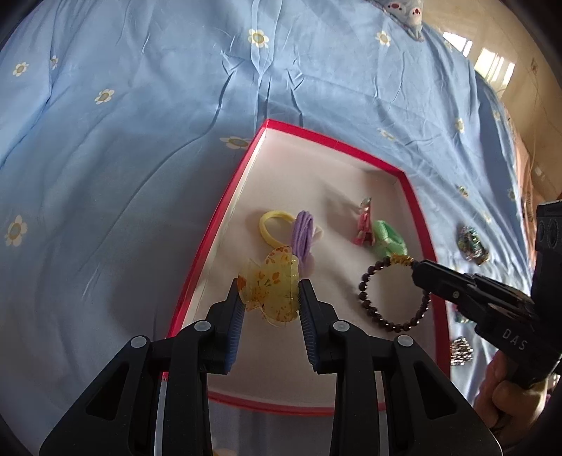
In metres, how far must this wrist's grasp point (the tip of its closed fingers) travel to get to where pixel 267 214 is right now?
0.074

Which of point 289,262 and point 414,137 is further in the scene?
point 414,137

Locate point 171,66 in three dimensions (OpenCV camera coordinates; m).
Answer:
(-0.192, -0.316, 0.294)

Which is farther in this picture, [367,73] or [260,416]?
[367,73]

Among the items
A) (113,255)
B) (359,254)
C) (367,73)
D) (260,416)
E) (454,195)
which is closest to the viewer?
(260,416)

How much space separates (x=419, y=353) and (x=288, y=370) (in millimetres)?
91

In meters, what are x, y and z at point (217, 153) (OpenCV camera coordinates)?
(-0.059, -0.085, 0.224)

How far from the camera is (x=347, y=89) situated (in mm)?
375

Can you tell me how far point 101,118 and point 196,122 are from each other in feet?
0.611

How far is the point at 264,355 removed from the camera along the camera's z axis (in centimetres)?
12.4

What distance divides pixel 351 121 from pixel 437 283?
13.50 inches

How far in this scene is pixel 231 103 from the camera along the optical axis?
32.5 cm

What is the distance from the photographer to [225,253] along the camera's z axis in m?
0.161

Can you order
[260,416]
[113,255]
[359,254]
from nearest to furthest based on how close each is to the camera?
1. [260,416]
2. [113,255]
3. [359,254]

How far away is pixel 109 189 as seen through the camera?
16.8 centimetres

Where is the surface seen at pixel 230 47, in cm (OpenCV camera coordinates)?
(-7.6, -34.7, 29.7)

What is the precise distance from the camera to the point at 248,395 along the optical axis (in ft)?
0.347

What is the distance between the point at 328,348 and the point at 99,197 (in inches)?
8.78

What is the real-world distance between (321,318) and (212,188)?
151 millimetres

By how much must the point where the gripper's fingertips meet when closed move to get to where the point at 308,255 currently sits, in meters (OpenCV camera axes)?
(0.030, -0.016, 0.035)

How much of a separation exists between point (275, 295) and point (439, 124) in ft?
2.070

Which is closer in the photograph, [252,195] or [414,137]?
[252,195]

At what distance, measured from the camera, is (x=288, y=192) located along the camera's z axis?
8.53 inches

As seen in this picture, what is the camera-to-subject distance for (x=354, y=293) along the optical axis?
16.4 cm

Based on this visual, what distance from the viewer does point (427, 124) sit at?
0.396 meters

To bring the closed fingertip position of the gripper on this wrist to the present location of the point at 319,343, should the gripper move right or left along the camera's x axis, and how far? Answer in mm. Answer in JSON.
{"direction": "right", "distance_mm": 18}

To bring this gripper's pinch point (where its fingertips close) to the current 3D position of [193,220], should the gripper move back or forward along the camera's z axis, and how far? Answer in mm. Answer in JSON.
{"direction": "forward", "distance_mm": 36}
